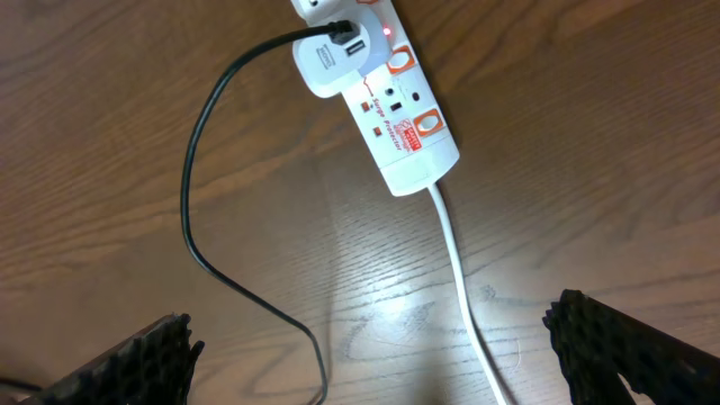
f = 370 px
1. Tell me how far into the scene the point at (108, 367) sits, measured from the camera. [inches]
2.7 in.
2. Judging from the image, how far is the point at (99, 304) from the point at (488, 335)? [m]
0.461 m.
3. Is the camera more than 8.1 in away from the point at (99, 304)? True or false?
True.
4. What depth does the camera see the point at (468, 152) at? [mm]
319 mm.
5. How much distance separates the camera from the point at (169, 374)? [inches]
3.5 in.
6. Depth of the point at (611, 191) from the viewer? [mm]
307 mm.
